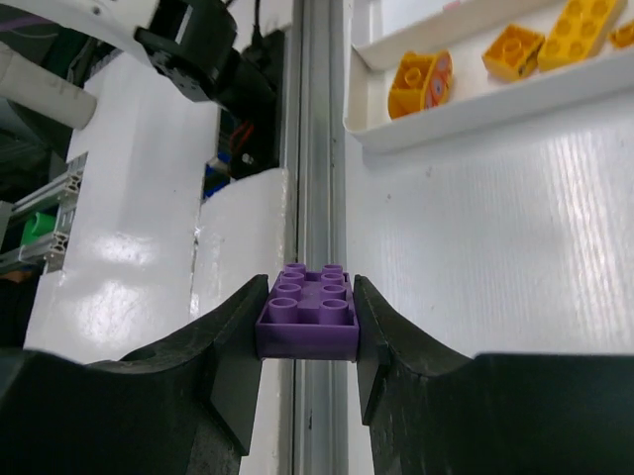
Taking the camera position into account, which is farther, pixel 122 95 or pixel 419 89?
pixel 122 95

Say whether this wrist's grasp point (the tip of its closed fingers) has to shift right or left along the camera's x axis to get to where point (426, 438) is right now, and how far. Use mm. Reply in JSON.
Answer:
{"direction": "right", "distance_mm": 19}

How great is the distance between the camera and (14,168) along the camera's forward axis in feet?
8.586

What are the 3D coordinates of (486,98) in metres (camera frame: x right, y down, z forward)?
(0.115, -0.097, 0.275)

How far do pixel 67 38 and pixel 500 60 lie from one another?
2.705 metres

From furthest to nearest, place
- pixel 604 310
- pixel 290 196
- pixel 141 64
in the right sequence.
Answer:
pixel 141 64, pixel 290 196, pixel 604 310

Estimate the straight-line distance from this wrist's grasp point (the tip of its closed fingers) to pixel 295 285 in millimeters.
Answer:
6

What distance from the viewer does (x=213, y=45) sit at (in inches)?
14.52

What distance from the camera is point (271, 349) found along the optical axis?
0.117m

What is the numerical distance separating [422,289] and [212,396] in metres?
0.249

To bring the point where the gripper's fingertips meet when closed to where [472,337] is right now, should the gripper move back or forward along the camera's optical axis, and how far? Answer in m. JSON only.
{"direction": "forward", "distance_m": 0.125}

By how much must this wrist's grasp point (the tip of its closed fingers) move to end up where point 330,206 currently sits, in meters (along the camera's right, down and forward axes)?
(0.010, -0.047, 0.235)

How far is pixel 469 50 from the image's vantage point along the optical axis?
1.097 feet

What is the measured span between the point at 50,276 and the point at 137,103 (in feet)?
1.150

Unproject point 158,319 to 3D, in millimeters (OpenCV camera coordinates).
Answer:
(-210, 106, 484)

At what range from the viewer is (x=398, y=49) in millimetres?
356

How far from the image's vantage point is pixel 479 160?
306 mm

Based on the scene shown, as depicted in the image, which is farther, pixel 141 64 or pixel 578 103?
pixel 141 64

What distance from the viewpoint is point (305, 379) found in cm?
34.7

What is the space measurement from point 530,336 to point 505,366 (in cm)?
25.6

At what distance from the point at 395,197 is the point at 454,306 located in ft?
0.349

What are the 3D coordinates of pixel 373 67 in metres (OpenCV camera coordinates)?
(0.047, -0.164, 0.380)

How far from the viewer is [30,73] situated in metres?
0.695

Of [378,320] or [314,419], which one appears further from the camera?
[314,419]

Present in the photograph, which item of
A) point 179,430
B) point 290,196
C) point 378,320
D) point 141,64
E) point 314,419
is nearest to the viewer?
point 179,430

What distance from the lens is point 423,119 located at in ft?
0.993

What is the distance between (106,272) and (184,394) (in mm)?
613
